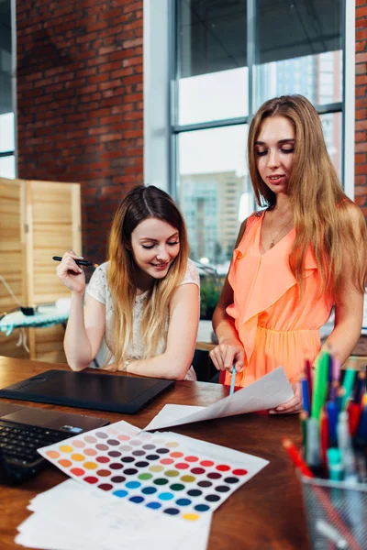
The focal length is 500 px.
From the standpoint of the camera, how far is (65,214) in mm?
3979

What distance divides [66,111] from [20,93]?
2.02 ft

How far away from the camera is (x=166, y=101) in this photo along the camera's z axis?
4.19 m

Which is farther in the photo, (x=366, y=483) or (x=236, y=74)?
(x=236, y=74)

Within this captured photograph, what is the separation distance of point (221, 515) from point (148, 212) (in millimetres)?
1097

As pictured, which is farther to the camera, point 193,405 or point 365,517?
point 193,405

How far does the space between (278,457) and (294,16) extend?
376 cm

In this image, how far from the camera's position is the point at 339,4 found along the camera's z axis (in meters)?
3.52

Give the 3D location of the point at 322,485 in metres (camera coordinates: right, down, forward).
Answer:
(0.12, 0.19, 0.45)

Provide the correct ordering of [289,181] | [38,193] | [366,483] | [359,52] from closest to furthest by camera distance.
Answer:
[366,483] < [289,181] < [359,52] < [38,193]

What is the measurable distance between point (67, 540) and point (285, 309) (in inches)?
36.5

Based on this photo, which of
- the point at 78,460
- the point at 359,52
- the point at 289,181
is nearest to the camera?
the point at 78,460

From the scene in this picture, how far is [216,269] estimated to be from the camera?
13.3 feet

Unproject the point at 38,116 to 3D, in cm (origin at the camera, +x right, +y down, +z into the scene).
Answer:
(-134, -146, 459)

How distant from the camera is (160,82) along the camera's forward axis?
411cm

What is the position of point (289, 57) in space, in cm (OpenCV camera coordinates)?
(80, -164, 374)

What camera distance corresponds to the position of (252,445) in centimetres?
84

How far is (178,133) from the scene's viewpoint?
13.9 feet

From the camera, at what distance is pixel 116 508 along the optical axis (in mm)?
631

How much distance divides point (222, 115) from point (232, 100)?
136 mm

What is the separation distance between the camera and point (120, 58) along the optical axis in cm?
411

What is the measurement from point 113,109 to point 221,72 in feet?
3.08

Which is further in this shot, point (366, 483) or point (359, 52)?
point (359, 52)
